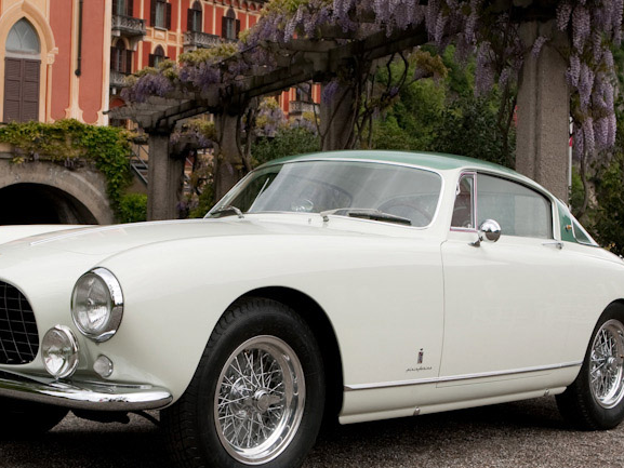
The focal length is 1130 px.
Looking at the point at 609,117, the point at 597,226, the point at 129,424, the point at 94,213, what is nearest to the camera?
the point at 129,424

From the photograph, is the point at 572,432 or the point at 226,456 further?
the point at 572,432

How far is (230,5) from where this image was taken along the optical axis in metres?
53.5

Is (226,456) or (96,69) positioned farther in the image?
(96,69)

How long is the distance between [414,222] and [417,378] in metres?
0.75

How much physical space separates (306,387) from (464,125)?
1333 cm

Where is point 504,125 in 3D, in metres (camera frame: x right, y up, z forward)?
(1.76, 0.99, 10.47)

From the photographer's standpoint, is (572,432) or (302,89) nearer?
(572,432)

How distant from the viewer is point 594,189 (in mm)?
20540

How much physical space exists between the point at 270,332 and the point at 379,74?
8516 mm

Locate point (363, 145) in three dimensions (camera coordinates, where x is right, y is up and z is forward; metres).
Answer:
(0.54, 0.93, 11.84)

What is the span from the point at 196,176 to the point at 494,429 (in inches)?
505

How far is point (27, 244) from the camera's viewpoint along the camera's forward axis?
4.55m

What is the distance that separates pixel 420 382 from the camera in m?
4.86

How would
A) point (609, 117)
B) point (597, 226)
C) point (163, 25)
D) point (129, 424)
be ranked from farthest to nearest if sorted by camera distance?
point (163, 25)
point (597, 226)
point (609, 117)
point (129, 424)

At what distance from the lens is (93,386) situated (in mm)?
3828

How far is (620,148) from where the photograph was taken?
19443 millimetres

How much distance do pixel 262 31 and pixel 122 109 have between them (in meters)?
6.07

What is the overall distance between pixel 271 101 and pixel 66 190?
692 cm

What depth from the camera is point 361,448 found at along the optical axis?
531cm

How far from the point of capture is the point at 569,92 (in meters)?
9.38

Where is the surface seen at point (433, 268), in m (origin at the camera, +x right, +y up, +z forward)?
(0.52, -0.15, 4.93)

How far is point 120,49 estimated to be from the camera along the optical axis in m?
49.4
